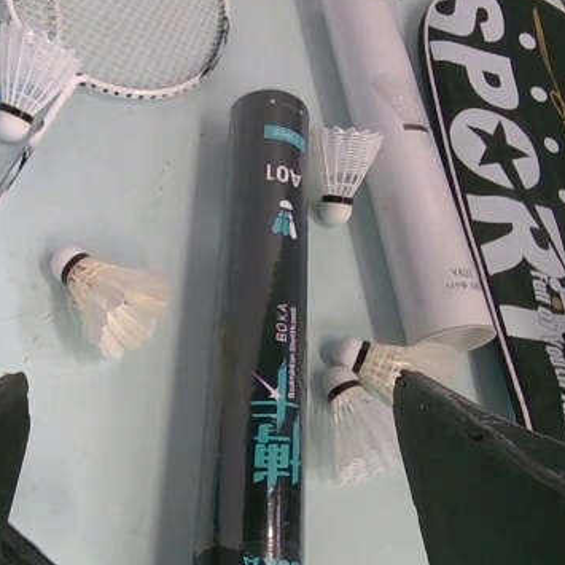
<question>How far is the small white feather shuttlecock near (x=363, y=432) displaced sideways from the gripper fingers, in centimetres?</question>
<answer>right 10.6</answer>
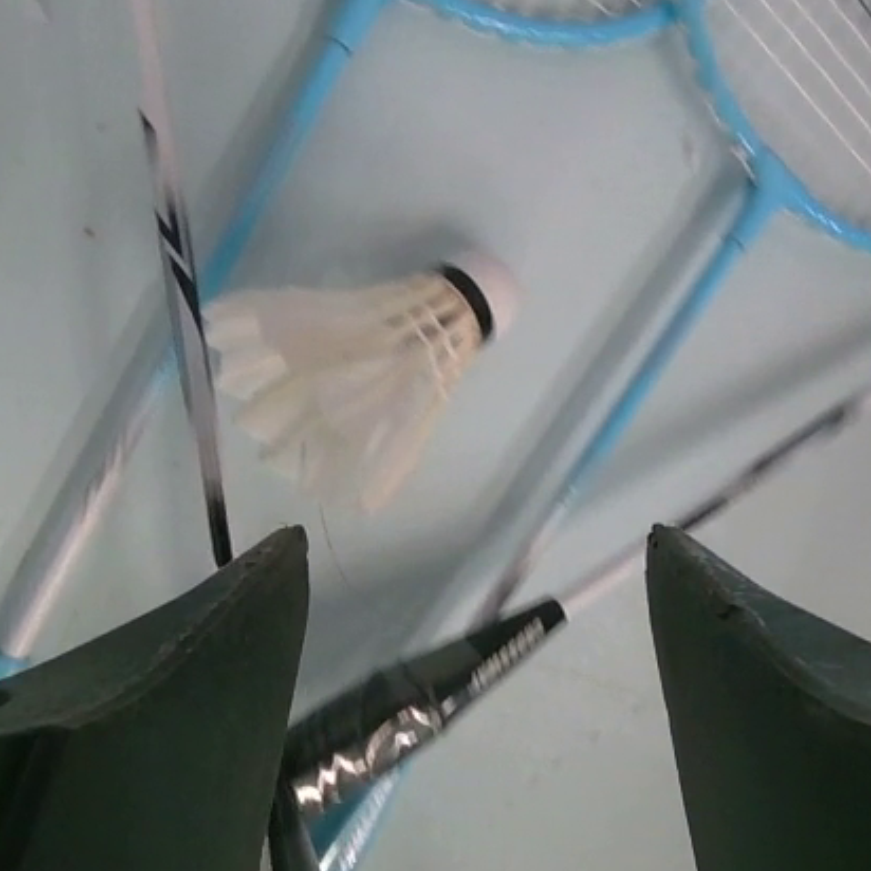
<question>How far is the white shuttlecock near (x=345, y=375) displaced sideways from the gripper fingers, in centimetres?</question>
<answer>left 3.6</answer>
